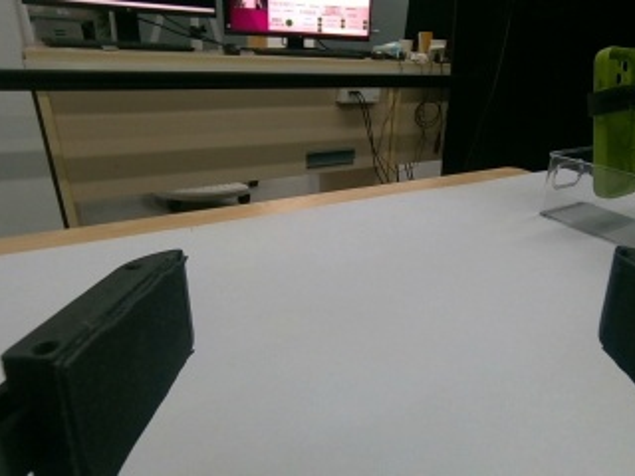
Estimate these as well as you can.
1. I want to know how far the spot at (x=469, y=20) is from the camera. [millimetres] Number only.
1388
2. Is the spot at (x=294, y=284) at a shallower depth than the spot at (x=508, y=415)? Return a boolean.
False
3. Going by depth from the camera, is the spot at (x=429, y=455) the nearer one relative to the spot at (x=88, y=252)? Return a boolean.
True
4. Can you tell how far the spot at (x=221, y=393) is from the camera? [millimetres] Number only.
231
